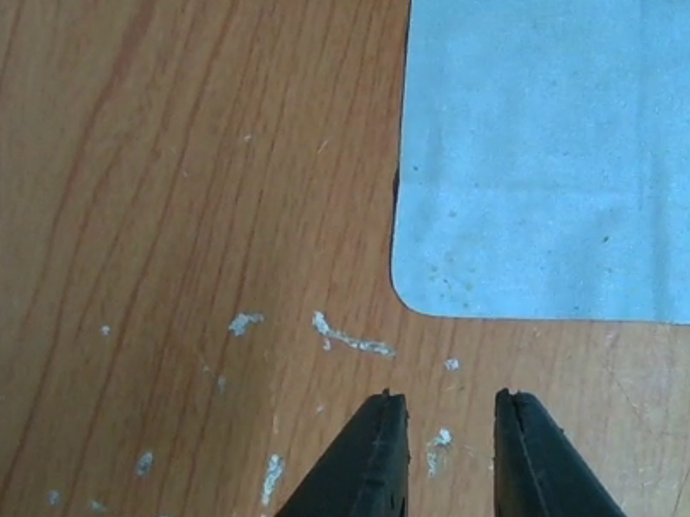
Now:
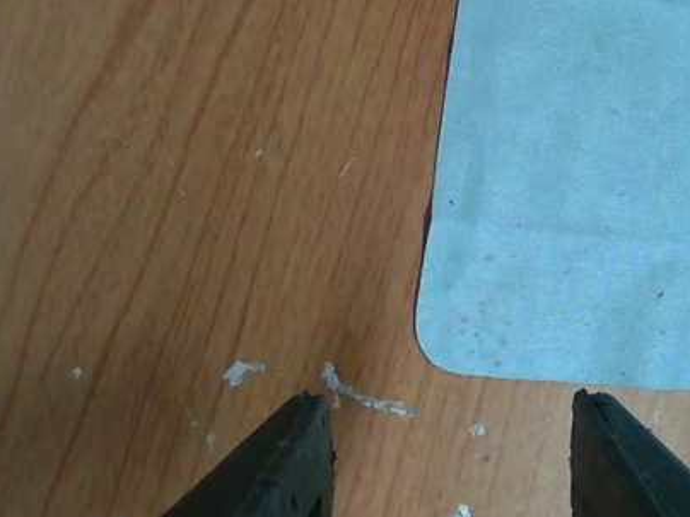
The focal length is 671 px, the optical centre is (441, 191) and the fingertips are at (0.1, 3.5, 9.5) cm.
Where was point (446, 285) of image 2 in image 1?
[416, 240]
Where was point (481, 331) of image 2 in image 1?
[449, 277]
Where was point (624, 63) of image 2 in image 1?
[560, 41]
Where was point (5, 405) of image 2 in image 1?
[47, 359]
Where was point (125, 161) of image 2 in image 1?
[136, 150]
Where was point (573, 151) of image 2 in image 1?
[520, 118]
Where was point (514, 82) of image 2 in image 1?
[464, 63]
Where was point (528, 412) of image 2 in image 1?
[495, 346]
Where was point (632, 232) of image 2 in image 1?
[577, 186]
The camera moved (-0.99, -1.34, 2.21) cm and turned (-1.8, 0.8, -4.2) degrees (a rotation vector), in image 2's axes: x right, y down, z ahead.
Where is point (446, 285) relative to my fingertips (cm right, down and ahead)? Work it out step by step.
In image 1: (416, 240)
Lens distortion: small
Without the rotation = (416, 240) rotated by (1.8, -0.8, 4.2) degrees = (404, 217)
Shift in y = 217 - 285 = -68 px
Pixels from centre = 217 - 191 = 26 px
Depth = (focal length × move down - pixels from centre × move ahead) / shift = (671 × (-1.34) - 26 × 2.21) / (-68) = (-899.14 - 57.46) / (-68) = -956.6 / (-68) = 14.1 cm
Right of the camera = (x - centre x) × depth / focal length = (446 - 441) × 14.1 / 671 = 0.1 cm
Down from the camera = (y - centre y) × depth / focal length = (285 - 191) × 14.1 / 671 = 2.0 cm
Offset = (right, down, depth) - fingertips = (0.1, 2.0, 14.1) - (0.1, 3.5, 9.5) = (0.0, -1.5, 4.6) cm
Would the fingertips close on that exact spot? no
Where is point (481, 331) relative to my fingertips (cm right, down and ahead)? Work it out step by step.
In image 1: (449, 277)
Lens distortion: small
Without the rotation = (449, 277) rotated by (1.8, -0.8, 4.2) degrees = (434, 256)
Shift in y = 256 - 331 = -75 px
Pixels from centre = 256 - 191 = 65 px
Depth = (focal length × move down - pixels from centre × move ahead) / shift = (671 × (-1.34) - 65 × 2.21) / (-75) = (-899.14 - 143.65) / (-75) = -1042.79 / (-75) = 13.9 cm
Right of the camera = (x - centre x) × depth / focal length = (481 - 441) × 13.9 / 671 = 0.8 cm
Down from the camera = (y - centre y) × depth / focal length = (331 - 191) × 13.9 / 671 = 2.9 cm
Offset = (right, down, depth) - fingertips = (0.8, 2.9, 13.9) - (0.1, 3.5, 9.5) = (0.7, -0.6, 4.4) cm
Would the fingertips close on that exact spot? no
